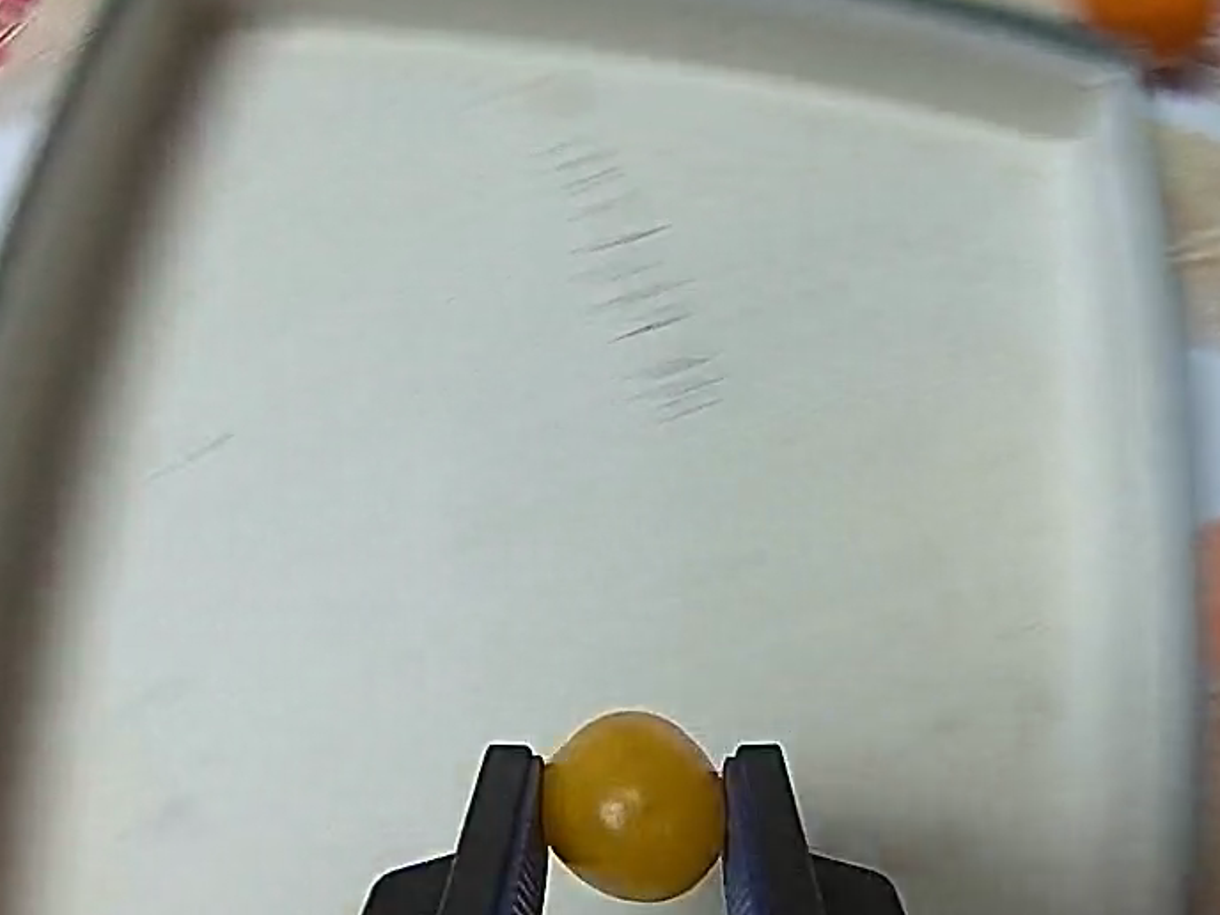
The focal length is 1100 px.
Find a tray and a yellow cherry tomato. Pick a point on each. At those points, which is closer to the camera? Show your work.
Tray: at (481, 337), depth ≈ 20.0 cm
Yellow cherry tomato: at (628, 793), depth ≈ 11.0 cm
Depths: 11.0 < 20.0
Closer to the camera: yellow cherry tomato
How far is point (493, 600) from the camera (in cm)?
18.5
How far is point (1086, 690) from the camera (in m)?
0.192
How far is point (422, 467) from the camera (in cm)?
19.1
